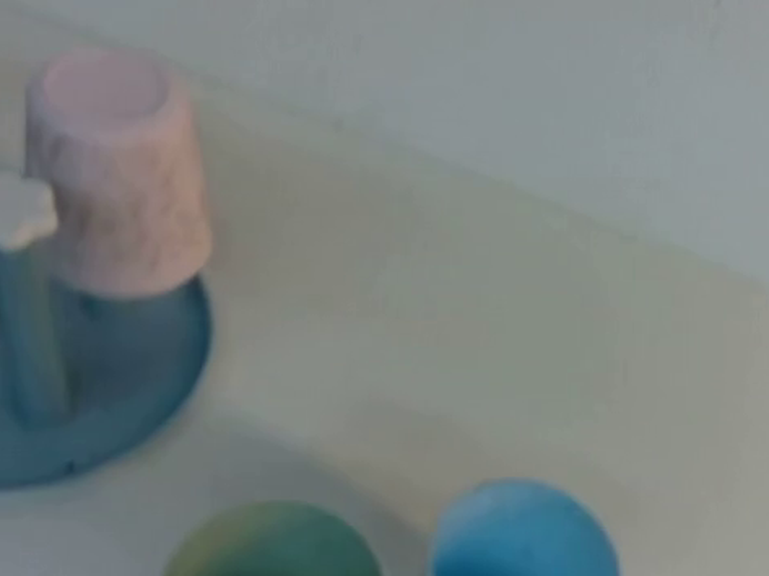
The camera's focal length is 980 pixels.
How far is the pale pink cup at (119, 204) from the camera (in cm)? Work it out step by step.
True span ≈ 9.8 cm
Edge pixels: (93, 50), (136, 297)
Apparent span = √((136 − 93)² + (297 − 50)²) = 251 px
Depth = focal length × true span / apparent span = 980 × 9.8 / 251 = 38.3 cm
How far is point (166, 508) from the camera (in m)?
0.43
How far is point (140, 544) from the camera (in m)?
0.42
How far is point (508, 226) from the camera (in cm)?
58.6
